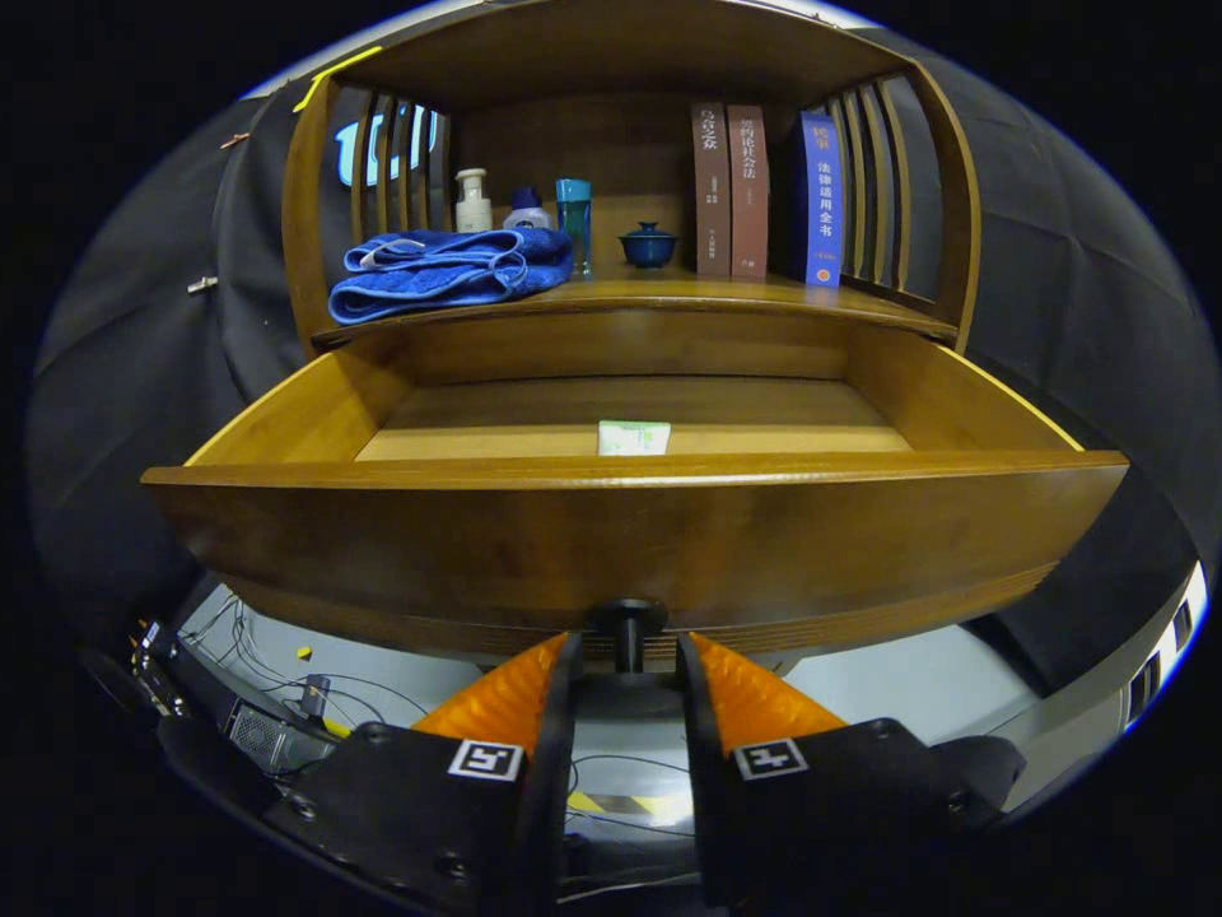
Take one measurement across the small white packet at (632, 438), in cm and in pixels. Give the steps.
Real span ≈ 5.4 cm
Edge pixels: (597, 437), (669, 440)
Apparent span = √((669 - 597)² + (440 - 437)²) = 72 px
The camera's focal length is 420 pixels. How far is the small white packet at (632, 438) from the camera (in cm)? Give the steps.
Distance = focal length · real span / apparent span = 420 · 5.4 / 72 = 31.5 cm
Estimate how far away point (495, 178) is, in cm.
45.0
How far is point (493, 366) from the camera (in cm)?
42.6
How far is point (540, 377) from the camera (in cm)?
43.8
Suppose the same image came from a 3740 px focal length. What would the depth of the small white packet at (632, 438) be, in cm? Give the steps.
Distance = focal length · real span / apparent span = 3740 · 5.4 / 72 = 280.5 cm
